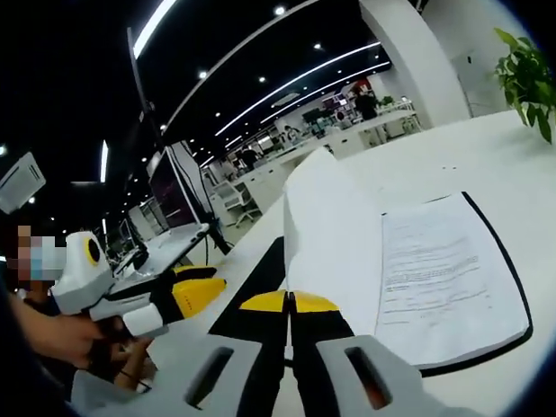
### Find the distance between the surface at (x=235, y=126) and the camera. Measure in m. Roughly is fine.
The camera is 5.4 m from the surface at (x=235, y=126).

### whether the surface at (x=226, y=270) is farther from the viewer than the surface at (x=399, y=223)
yep

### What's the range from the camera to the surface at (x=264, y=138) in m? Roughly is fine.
About 5.8 m.

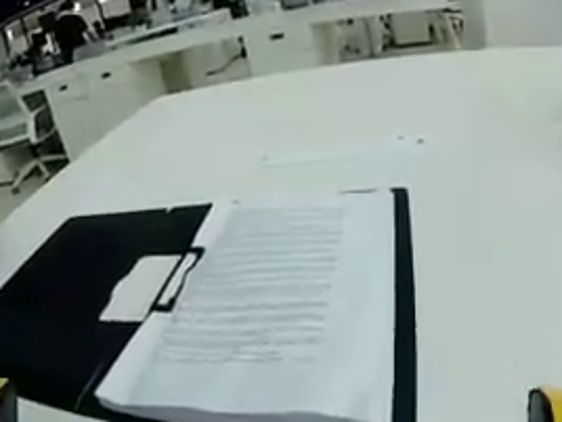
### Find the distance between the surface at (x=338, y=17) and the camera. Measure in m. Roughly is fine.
The camera is 2.4 m from the surface at (x=338, y=17).

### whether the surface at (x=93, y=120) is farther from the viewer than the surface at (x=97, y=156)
yep

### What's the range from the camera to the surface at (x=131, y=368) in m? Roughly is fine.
About 0.3 m.

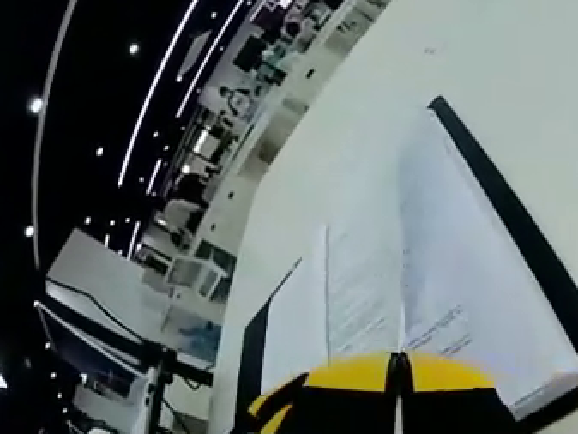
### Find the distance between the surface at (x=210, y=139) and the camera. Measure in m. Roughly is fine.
The camera is 5.9 m from the surface at (x=210, y=139).

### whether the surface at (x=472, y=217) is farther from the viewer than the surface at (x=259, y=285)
nope

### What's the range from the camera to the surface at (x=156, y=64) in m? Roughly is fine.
About 4.9 m.

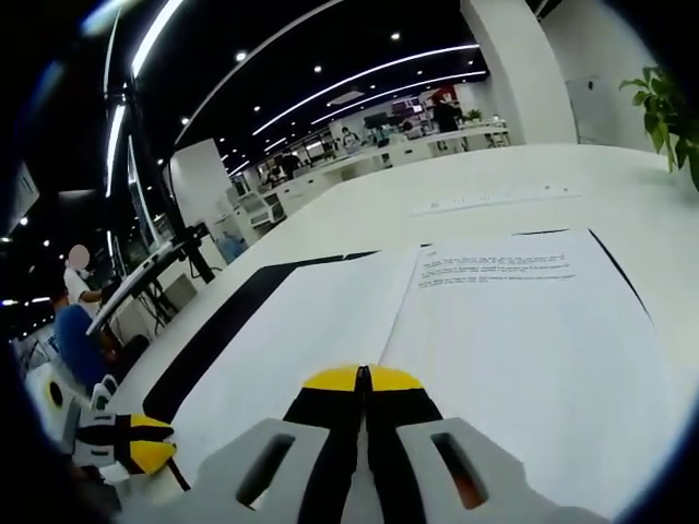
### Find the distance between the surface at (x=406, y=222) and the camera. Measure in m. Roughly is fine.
The camera is 0.3 m from the surface at (x=406, y=222).

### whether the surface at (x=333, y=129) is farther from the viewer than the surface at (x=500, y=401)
yep

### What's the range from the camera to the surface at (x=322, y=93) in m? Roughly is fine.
About 4.0 m.

